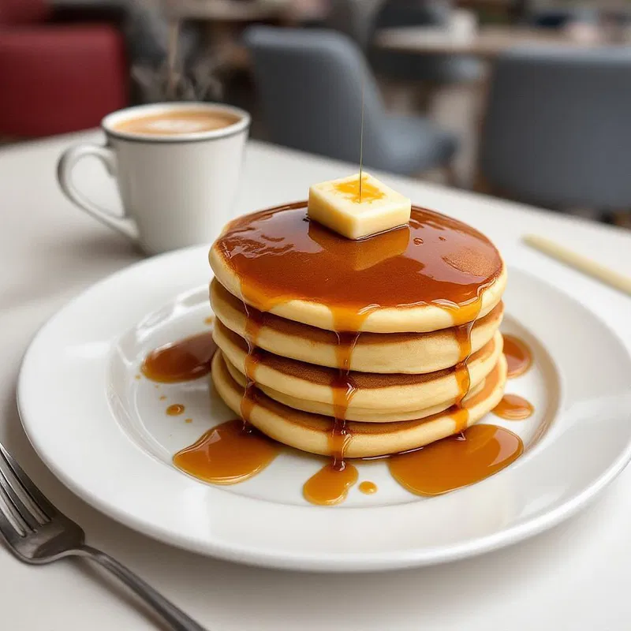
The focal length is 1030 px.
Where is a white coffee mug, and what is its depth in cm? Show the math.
Position in the image: (165, 177)
Endpoints: (62, 189), (240, 167)
Span in the image = sqrt((240 - 62)^2 + (189 - 167)^2) = 179 px
Physical span ≈ 9.8 cm
Distance = focal length * physical span / span in the image = 1030 * 9.8 / 179 = 56.4 cm
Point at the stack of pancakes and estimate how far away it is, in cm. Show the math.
Position in the image: (356, 332)
Endpoints: (217, 318), (501, 344)
Span in the image = sqrt((501 - 217)^2 + (344 - 318)^2) = 285 px
Physical span ≈ 11.4 cm
Distance = focal length * physical span / span in the image = 1030 * 11.4 / 285 = 41.2 cm
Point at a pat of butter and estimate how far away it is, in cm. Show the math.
Position in the image: (357, 208)
Endpoints: (308, 202), (410, 210)
Span in the image = sqrt((410 - 308)^2 + (210 - 202)^2) = 102 px
Physical span ≈ 4.3 cm
Distance = focal length * physical span / span in the image = 1030 * 4.3 / 102 = 43.4 cm
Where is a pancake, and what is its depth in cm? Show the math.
Position in the image: (358, 433)
Endpoints: (223, 400), (490, 409)
Span in the image = sqrt((490 - 223)^2 + (409 - 400)^2) = 267 px
Physical span ≈ 10.8 cm
Distance = focal length * physical span / span in the image = 1030 * 10.8 / 267 = 41.7 cm
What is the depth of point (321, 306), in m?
0.393
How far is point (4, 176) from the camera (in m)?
0.715
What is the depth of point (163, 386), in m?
0.456
